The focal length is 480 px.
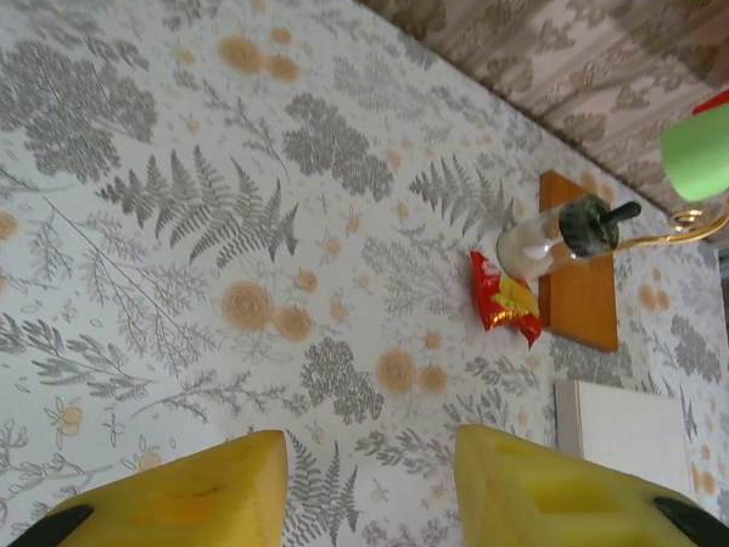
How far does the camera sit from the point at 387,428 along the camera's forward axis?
0.413 meters

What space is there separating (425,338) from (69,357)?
0.294 m

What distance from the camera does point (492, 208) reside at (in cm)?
55.8

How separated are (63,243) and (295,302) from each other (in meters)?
0.174

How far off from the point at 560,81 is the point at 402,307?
1.236 ft

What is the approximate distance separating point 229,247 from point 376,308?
14.3 centimetres

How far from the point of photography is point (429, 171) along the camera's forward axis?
0.523m

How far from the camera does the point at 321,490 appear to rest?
1.212ft

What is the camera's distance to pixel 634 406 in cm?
54.0

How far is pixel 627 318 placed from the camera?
63.5 centimetres

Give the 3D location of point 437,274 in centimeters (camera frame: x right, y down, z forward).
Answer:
(7.5, 0.1, 48.9)

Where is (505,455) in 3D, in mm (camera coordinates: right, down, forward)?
(23, 30, 78)

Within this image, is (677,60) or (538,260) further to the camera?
(677,60)

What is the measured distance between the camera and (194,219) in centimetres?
37.8

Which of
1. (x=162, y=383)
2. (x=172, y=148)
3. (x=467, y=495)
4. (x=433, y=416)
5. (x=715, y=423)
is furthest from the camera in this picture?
(x=715, y=423)

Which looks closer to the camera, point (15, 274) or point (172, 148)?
point (15, 274)

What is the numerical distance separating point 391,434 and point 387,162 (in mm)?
269

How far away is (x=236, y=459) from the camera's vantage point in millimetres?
77

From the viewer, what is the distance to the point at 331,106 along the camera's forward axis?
0.479 metres

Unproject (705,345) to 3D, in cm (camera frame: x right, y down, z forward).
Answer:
(52.1, 11.0, 71.8)

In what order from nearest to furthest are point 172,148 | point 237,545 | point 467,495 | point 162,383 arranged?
1. point 237,545
2. point 467,495
3. point 162,383
4. point 172,148

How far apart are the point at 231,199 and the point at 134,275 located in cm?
10.1

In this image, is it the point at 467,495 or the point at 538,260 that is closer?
the point at 467,495
